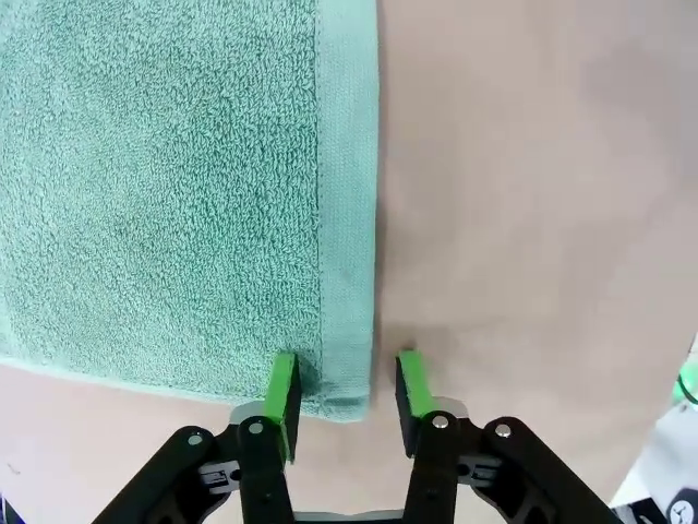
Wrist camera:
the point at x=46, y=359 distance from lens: 6.8 in
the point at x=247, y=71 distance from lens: 4.6 in
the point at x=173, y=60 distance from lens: 4.6 in
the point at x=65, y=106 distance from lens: 4.8 in
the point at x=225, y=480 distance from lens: 3.7 in
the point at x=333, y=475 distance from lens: 7.2 in
